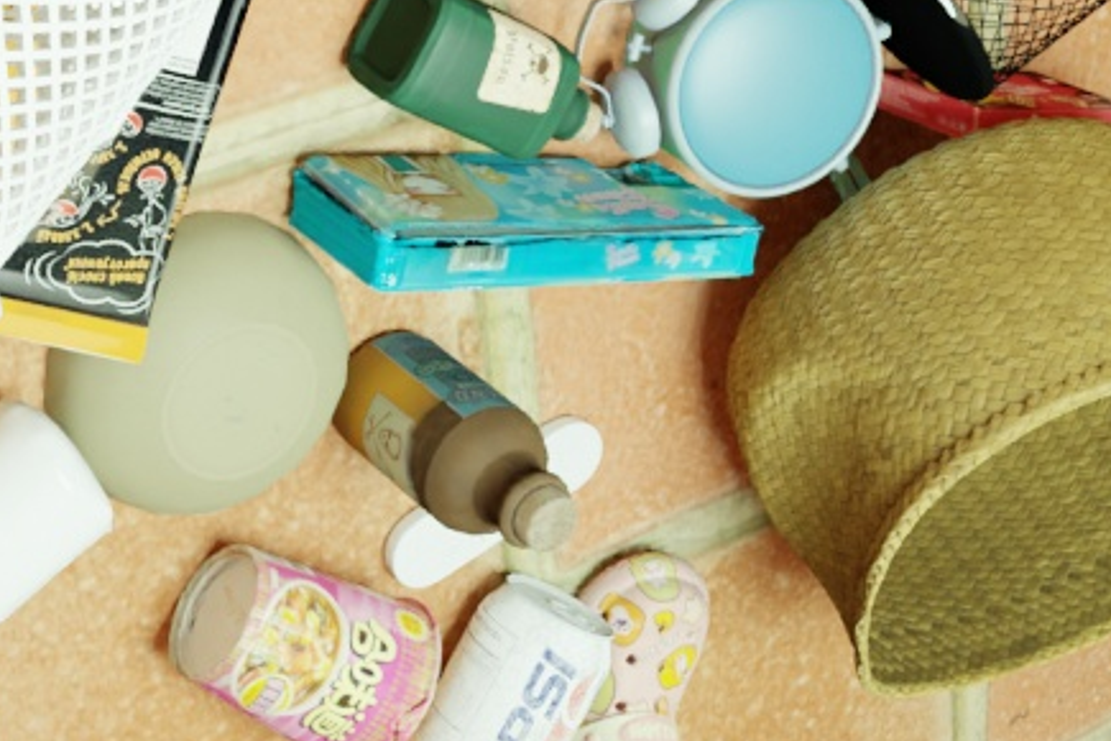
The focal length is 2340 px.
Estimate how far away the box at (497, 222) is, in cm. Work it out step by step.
Edge pixels: (291, 225), (760, 225)
True span ≈ 22.9 cm
Span in pixels = 760 - 291 = 469 px
Depth = focal length × true span / span in pixels = 2340 × 22.9 / 469 = 114.3 cm
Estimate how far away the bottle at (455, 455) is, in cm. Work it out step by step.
Edge pixels: (347, 363), (570, 535)
True span ≈ 13.6 cm
Span in pixels = √((570 - 347)² + (535 - 363)²) = 282 px
Depth = focal length × true span / span in pixels = 2340 × 13.6 / 282 = 112.9 cm
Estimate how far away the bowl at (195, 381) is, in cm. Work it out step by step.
Edge pixels: (100, 484), (322, 264)
True span ≈ 14.7 cm
Span in pixels = √((322 - 100)² + (484 - 264)²) = 313 px
Depth = focal length × true span / span in pixels = 2340 × 14.7 / 313 = 109.9 cm
